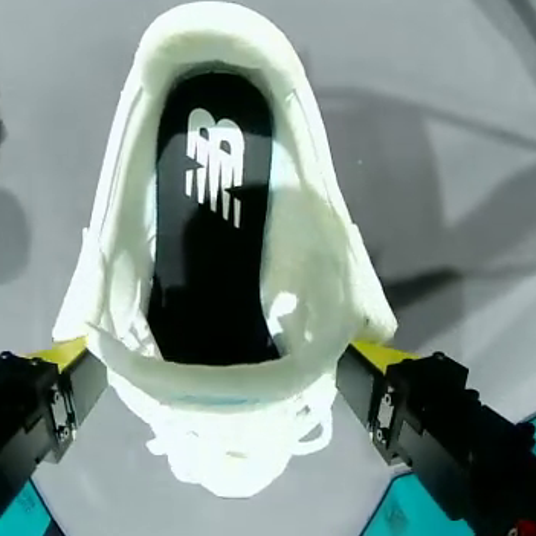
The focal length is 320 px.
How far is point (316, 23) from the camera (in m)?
0.193
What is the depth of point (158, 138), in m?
0.157
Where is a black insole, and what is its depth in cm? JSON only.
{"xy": [214, 220], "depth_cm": 16.6}
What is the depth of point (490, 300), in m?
0.219
